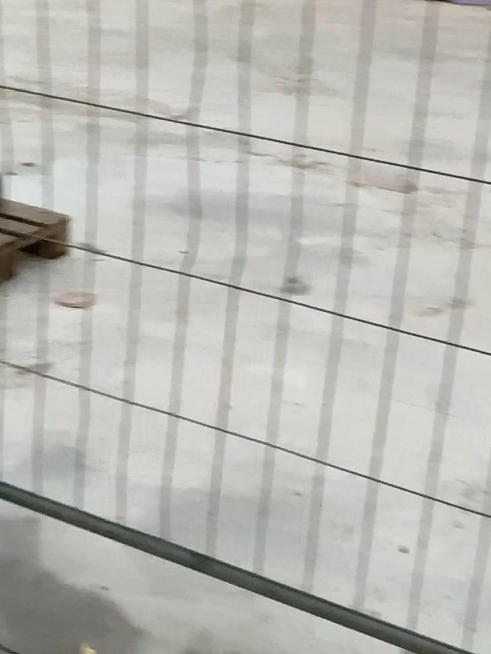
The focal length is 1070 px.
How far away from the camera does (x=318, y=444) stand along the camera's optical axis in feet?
9.51

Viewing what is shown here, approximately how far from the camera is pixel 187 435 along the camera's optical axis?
292 cm

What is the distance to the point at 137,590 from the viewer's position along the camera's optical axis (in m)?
2.30

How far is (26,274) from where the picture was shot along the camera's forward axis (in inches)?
154

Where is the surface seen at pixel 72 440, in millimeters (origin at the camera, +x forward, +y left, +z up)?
(2862, 452, -294)

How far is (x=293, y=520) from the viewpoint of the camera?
8.51ft

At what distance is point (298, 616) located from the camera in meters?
2.25

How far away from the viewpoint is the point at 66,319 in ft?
11.8

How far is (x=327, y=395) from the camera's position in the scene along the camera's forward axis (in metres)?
3.16

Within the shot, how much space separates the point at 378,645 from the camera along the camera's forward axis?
219cm
